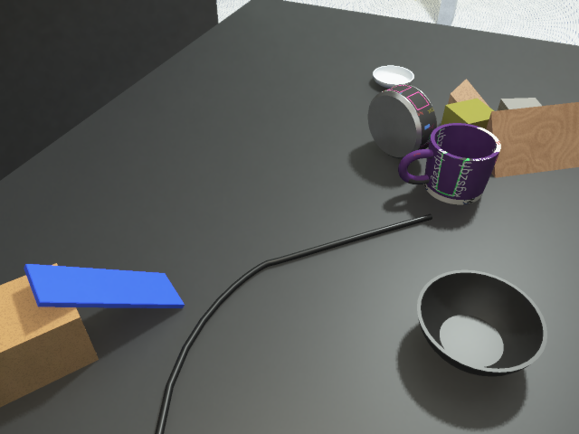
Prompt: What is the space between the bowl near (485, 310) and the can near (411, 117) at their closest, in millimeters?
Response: 192 mm

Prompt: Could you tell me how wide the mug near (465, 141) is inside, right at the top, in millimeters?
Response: 65 mm

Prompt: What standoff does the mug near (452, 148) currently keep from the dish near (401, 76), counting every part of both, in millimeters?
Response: 191 mm

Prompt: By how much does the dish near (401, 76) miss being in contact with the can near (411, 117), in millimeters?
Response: 119 mm

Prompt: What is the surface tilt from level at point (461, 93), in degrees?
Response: 36°

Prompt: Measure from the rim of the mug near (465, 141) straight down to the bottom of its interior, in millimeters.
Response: 59 mm

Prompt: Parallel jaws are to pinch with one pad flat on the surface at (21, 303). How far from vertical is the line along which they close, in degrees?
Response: 0°

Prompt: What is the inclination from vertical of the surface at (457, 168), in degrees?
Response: 2°

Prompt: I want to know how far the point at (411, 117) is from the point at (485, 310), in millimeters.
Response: 237 mm

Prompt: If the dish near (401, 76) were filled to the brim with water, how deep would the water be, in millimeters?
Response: 10 mm

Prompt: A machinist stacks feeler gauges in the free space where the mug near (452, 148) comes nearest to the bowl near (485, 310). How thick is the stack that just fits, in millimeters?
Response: 131 mm

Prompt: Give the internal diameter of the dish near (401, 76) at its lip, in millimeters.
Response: 59 mm

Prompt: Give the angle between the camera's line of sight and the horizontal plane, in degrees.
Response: 42°

